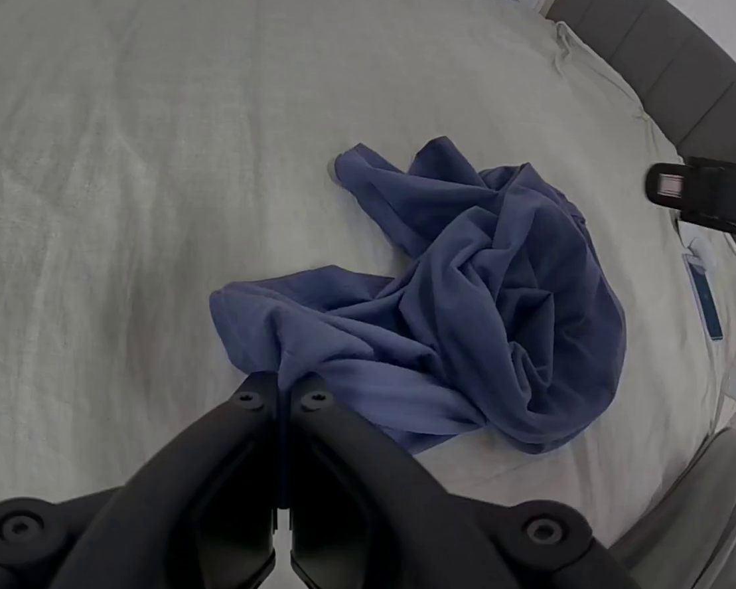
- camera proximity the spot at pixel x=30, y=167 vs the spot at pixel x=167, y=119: the spot at pixel x=30, y=167
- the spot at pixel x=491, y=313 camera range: 19.4 cm
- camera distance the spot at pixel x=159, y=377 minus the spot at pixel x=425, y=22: -32.8 cm
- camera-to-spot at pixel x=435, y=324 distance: 20.4 cm
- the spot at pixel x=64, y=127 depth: 20.5 cm
